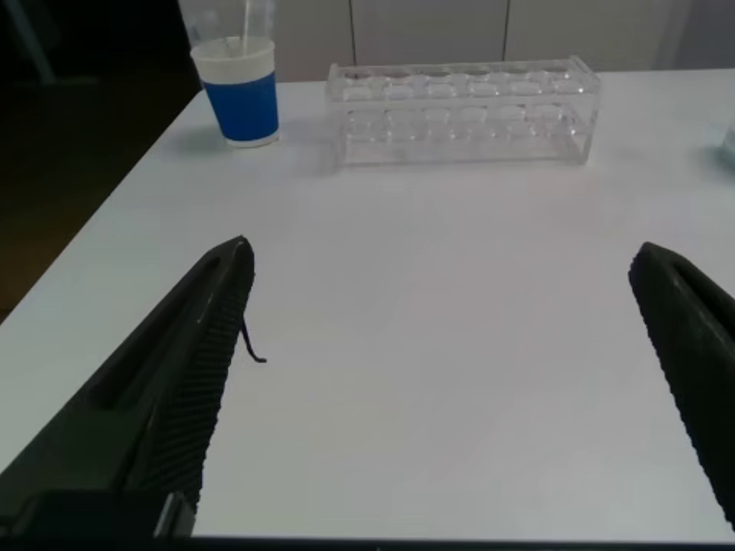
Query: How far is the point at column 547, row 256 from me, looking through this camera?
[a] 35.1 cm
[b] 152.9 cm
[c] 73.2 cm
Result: [a]
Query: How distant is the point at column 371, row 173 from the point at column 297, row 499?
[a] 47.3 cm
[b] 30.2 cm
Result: [b]
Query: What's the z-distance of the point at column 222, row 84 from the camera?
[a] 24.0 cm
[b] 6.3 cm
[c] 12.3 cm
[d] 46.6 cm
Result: [d]
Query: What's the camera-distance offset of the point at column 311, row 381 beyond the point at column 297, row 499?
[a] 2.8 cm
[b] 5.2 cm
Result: [b]
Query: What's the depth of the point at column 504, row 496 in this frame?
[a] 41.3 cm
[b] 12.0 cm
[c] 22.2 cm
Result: [c]
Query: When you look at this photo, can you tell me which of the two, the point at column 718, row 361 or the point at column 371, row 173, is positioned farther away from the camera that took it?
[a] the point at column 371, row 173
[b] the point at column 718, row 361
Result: [a]
